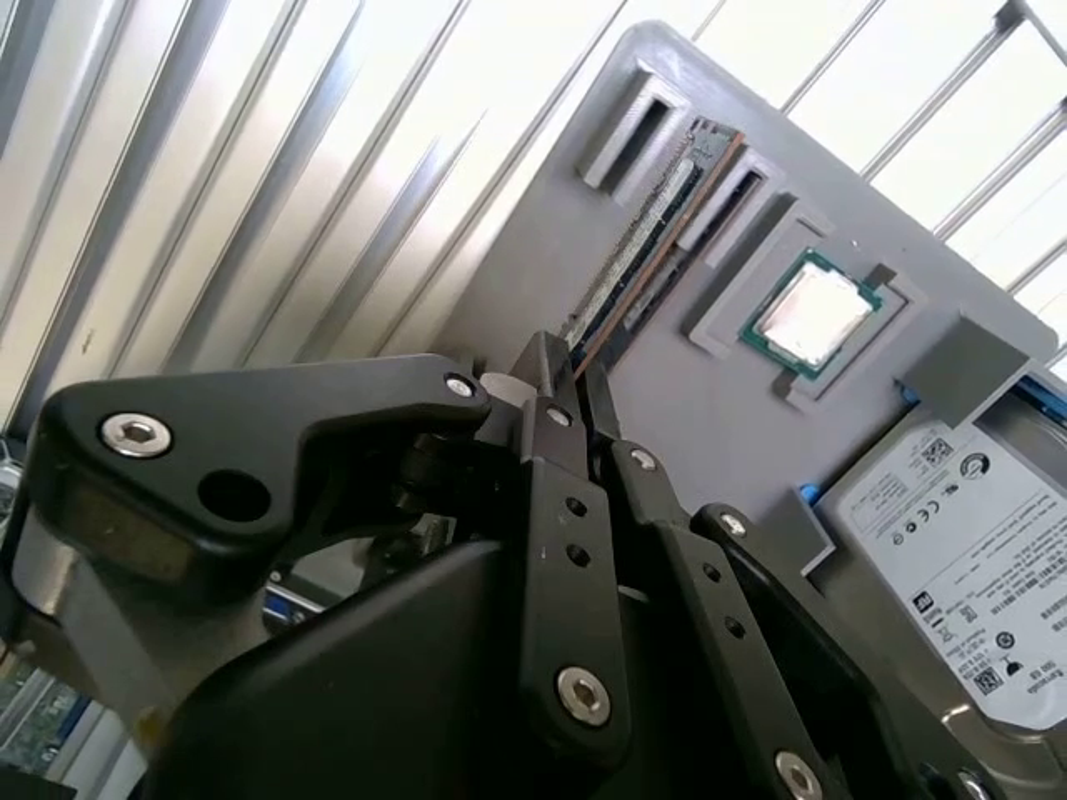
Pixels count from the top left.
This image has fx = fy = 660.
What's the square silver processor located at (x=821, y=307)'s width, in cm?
That'd be about 3.3 cm.
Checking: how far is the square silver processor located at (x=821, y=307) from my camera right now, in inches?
That's 9.0 in.
